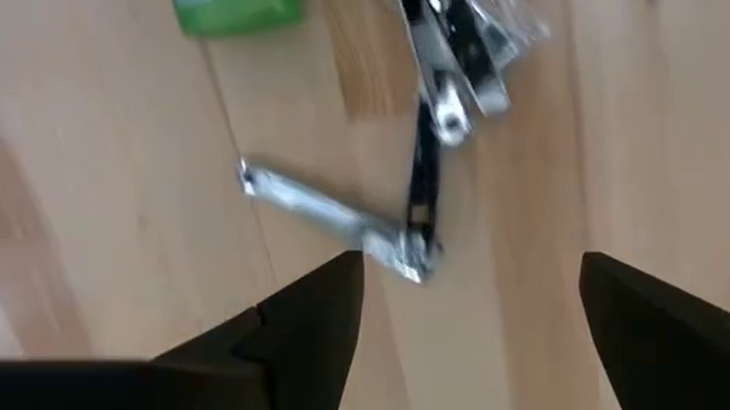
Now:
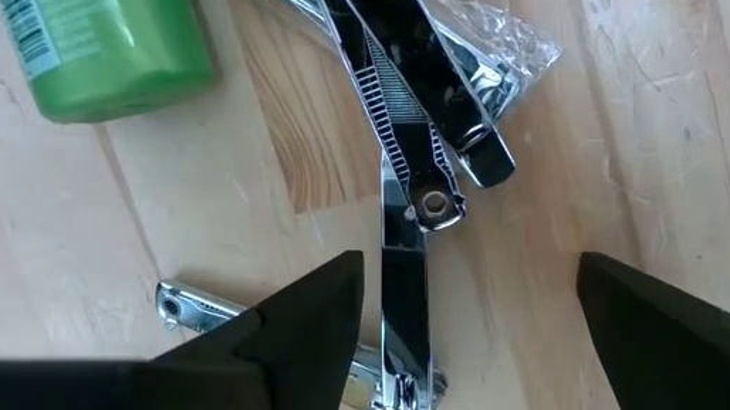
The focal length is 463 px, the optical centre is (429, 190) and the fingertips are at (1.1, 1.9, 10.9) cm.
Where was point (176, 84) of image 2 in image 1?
[278, 20]
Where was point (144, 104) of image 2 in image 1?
[250, 31]
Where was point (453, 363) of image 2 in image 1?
[448, 236]
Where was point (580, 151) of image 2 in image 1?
[555, 99]
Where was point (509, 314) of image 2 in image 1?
[490, 205]
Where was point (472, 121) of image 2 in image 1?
[485, 71]
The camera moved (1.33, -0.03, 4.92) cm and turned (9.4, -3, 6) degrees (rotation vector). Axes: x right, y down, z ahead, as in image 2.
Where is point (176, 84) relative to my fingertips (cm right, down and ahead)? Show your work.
Match in image 1: (278, 20)
Lens distortion: small
With the camera's turn undone = (278, 20) rotated by (-9.4, 3, -6) degrees = (298, 118)
Disparity in x = 298 - 176 = 122 px
Pixels from centre = 298 - 429 = -131 px
Depth = (focal length * move right - pixels from centre * move ahead) / disparity = (463 * 1.33 - (-131) * 4.92) / 122 = (615.79 - (-644.52)) / 122 = 1260.31 / 122 = 10.3 cm
Right of the camera = (x - centre x) * depth / focal length = (176 - 429) * 10.3 / 463 = -5.6 cm
Down from the camera = (y - centre y) * depth / focal length = (84 - 190) * 10.3 / 463 = -2.4 cm
From the fingertips = (right, down, depth) - fingertips = (-5.6, -2.4, 10.3) - (1.1, 1.9, 10.9) = (-6.7, -4.3, -0.6) cm
If I closed now, would that point be between the fingertips? no
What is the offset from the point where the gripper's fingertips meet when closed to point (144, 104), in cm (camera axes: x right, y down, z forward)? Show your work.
Match in image 1: (250, 31)
Lens distortion: small
With the camera's turn undone = (250, 31) rotated by (-9.4, 3, -6) degrees = (273, 131)
Disparity in x = 273 - 144 = 129 px
Pixels from centre = 273 - 429 = -156 px
Depth = (focal length * move right - pixels from centre * move ahead) / disparity = (463 * 1.33 - (-156) * 4.92) / 129 = (615.79 - (-767.52)) / 129 = 1383.31 / 129 = 10.7 cm
Right of the camera = (x - centre x) * depth / focal length = (144 - 429) * 10.7 / 463 = -6.6 cm
Down from the camera = (y - centre y) * depth / focal length = (104 - 190) * 10.7 / 463 = -2.0 cm
From the fingertips = (right, down, depth) - fingertips = (-6.6, -2.0, 10.7) - (1.1, 1.9, 10.9) = (-7.7, -3.9, -0.2) cm
If I closed now, would that point be between the fingertips? no
